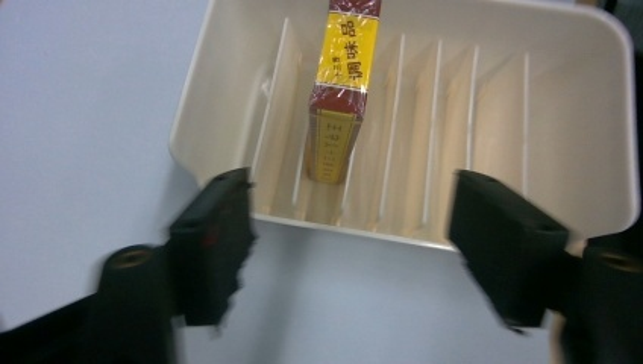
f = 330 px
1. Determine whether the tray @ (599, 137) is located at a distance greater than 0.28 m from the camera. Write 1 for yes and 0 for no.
0
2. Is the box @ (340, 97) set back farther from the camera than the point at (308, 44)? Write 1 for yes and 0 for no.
0
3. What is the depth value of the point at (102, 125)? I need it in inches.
10.6 in
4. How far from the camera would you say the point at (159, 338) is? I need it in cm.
5.0 cm
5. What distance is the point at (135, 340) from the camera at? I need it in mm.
49 mm
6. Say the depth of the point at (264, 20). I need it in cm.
22.1 cm
